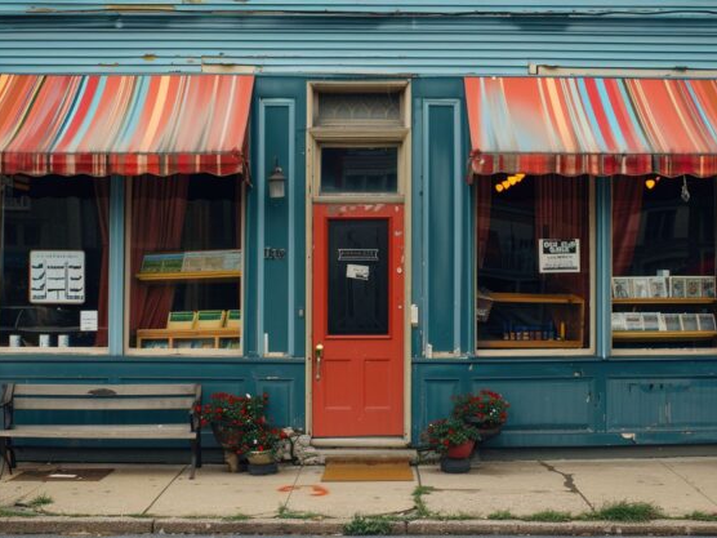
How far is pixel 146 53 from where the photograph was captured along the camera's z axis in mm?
10433

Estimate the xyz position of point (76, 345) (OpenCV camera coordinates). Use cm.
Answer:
(-305, 82, 1044)

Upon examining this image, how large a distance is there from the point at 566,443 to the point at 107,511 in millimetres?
4810

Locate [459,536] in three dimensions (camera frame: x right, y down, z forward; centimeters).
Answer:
(81, 213, 772)

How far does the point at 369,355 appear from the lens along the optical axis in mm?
10305

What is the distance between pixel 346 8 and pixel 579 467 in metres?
5.43

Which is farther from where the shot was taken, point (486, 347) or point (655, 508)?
point (486, 347)

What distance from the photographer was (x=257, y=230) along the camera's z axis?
10.3 metres

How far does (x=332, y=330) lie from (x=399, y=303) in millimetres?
772

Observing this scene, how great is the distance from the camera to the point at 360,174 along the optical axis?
1050 cm

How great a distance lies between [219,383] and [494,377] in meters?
2.90

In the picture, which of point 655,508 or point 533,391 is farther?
point 533,391

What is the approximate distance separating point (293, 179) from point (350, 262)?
1.07 m

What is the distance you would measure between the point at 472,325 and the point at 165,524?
398cm

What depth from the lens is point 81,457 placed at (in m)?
10.3

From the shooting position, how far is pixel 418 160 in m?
10.3

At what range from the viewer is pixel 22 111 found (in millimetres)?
9977

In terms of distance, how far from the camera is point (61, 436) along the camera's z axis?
9.37 meters

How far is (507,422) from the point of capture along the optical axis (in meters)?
10.2

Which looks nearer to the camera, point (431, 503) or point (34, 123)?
point (431, 503)

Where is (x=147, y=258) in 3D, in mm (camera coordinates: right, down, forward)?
(-2300, -113, 10527)
